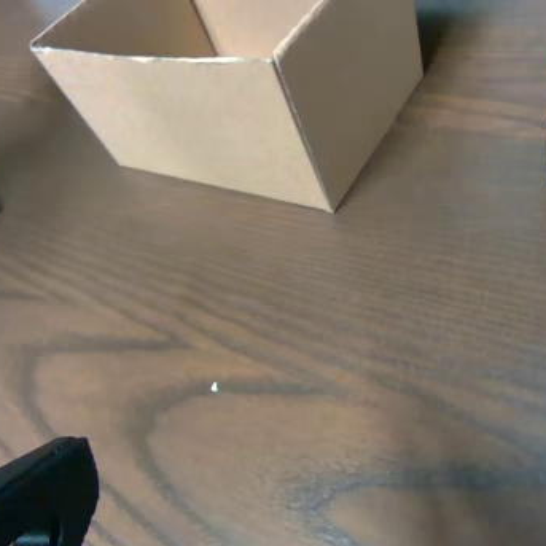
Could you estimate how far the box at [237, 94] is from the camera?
0.248 m
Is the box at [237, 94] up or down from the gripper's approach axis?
up
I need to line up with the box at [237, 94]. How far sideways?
left 0.046 m
